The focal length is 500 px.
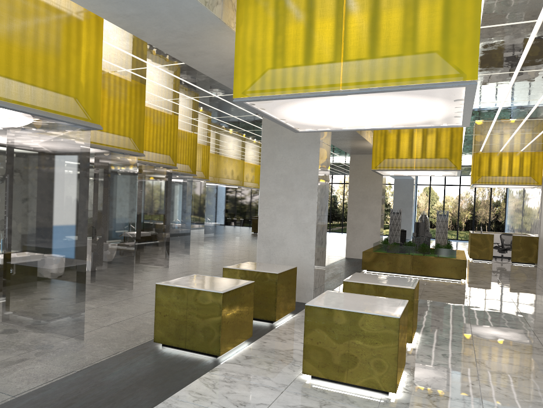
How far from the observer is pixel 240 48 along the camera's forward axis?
294 inches

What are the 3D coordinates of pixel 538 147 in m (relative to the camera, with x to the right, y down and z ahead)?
(12.55, -2.72, 27.67)

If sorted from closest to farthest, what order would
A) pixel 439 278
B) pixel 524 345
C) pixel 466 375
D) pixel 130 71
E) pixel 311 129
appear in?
pixel 466 375, pixel 311 129, pixel 524 345, pixel 130 71, pixel 439 278

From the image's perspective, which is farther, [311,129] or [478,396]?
[311,129]

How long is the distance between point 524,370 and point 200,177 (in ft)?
68.4

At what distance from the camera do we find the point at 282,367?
823cm

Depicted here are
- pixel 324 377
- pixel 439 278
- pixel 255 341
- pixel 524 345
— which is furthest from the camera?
pixel 439 278

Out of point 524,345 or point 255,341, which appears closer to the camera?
point 255,341

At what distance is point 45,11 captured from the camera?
23.6ft

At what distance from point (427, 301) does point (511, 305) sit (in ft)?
7.52

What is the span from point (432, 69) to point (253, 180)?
35.4 meters

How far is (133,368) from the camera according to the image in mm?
7397

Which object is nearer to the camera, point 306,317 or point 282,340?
point 306,317

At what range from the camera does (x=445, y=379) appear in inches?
337

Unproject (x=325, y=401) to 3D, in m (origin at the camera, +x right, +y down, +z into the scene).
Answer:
(0.69, 2.66, 6.97)

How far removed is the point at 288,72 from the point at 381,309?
3.68 meters

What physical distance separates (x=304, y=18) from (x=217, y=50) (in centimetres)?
235

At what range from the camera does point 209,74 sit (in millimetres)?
10713

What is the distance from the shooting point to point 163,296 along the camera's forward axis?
8476 millimetres

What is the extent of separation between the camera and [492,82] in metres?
14.1

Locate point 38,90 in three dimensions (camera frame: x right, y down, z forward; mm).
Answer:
(-3523, -1763, 7088)

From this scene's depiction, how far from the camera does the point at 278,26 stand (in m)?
7.28

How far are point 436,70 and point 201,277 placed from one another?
5350 mm
